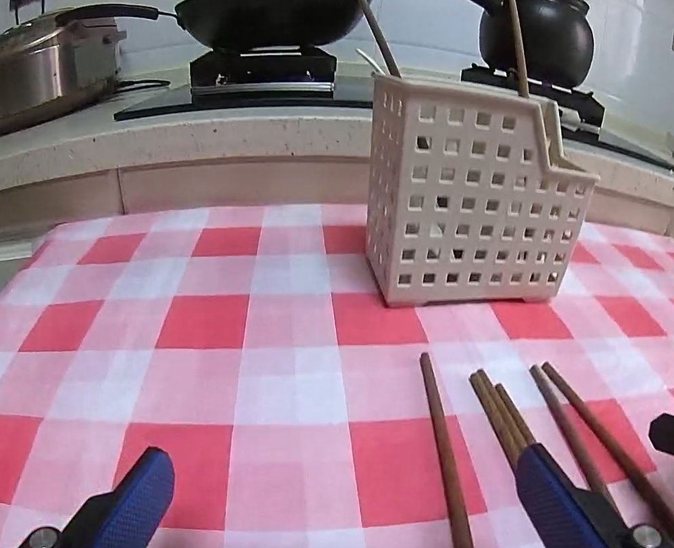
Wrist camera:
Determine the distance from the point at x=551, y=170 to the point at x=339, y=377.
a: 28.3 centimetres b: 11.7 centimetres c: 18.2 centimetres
c
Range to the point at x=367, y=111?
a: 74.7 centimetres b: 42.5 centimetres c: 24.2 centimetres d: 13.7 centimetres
b
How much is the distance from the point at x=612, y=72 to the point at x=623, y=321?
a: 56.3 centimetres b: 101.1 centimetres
b
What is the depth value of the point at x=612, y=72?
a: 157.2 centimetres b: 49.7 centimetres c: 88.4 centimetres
c
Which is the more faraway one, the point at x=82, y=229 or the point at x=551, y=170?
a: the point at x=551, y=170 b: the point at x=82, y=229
b
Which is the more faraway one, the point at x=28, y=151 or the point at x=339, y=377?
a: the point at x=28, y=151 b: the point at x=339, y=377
a
